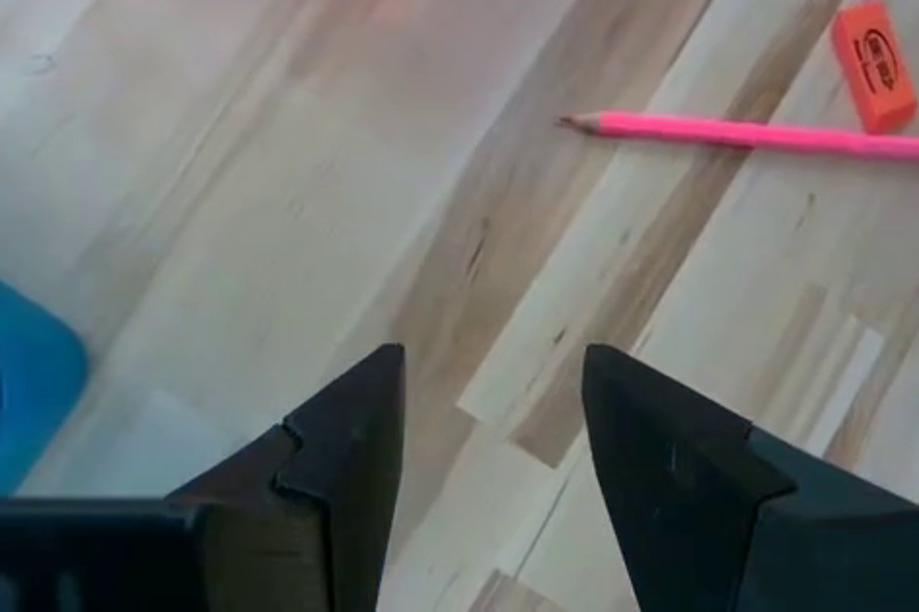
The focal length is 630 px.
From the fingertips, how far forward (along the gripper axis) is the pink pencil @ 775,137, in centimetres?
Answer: 14.7
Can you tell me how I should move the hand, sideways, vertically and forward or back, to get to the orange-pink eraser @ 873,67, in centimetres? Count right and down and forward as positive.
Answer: [15.7, -4.5, 16.3]
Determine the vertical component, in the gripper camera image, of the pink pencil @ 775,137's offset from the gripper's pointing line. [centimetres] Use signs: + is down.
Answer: -2.0
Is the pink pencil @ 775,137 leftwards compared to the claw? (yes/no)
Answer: no
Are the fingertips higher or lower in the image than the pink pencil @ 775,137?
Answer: lower
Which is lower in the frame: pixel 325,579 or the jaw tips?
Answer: pixel 325,579
